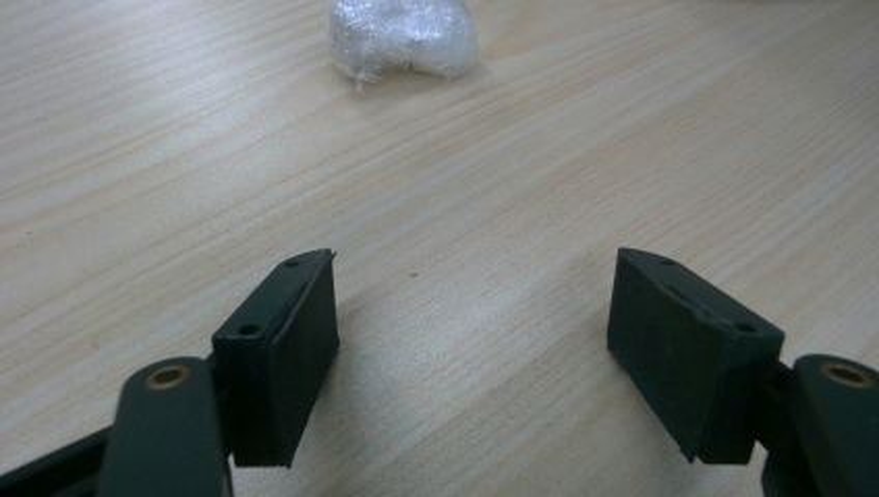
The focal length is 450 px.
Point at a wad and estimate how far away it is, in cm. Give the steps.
Location: (403, 38)
Opposite edges: (330, 46), (477, 46)
Size in the image = 477 - 330 = 147 px
Physical size: about 4.7 cm
Depth = focal length * physical size / size in the image = 450 * 4.7 / 147 = 14.4 cm
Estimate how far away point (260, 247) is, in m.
0.119
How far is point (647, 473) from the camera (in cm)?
9.2
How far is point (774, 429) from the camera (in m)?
0.062
